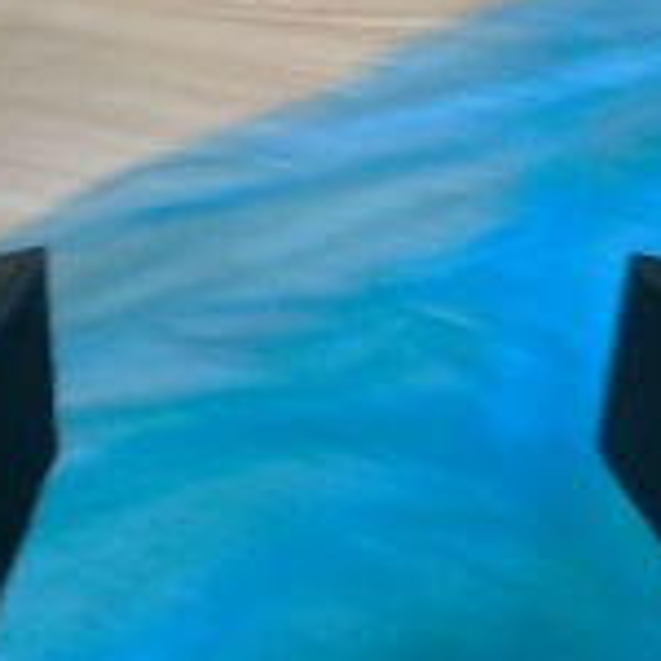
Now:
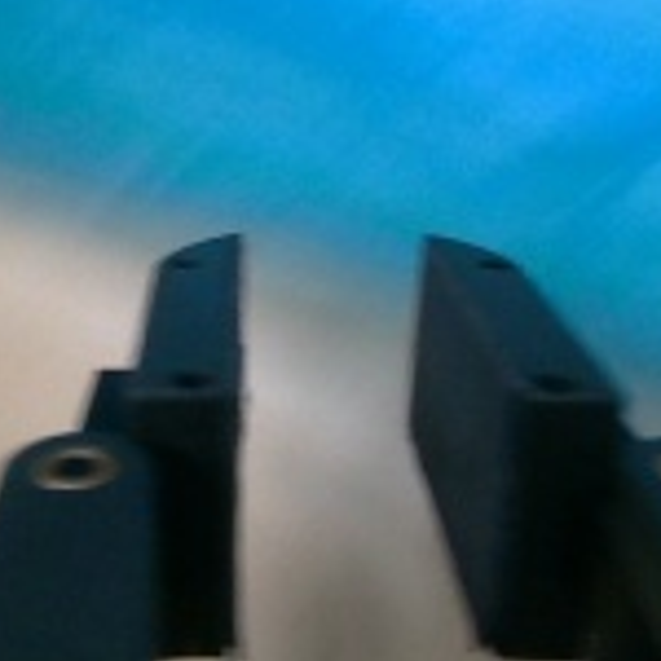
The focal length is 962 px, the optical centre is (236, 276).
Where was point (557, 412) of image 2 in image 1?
on the gripper
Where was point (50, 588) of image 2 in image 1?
on the gripper
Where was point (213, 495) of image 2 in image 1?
on the gripper
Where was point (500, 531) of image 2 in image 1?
on the gripper
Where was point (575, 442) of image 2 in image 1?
on the gripper
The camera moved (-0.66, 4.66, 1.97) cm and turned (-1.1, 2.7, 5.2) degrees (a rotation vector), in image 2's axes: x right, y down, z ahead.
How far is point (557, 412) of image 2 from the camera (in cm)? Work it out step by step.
In image 1: it moves with the camera, so can't triangulate
Depth ≈ 7.2 cm
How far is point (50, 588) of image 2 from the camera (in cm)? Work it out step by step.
In image 1: it moves with the camera, so can't triangulate
Depth ≈ 6.0 cm
